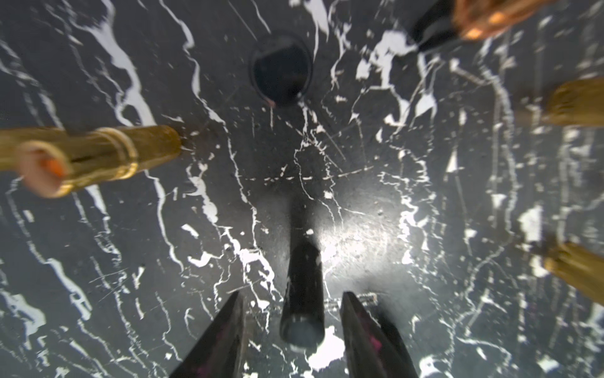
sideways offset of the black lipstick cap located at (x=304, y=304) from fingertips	right: 0.4 cm
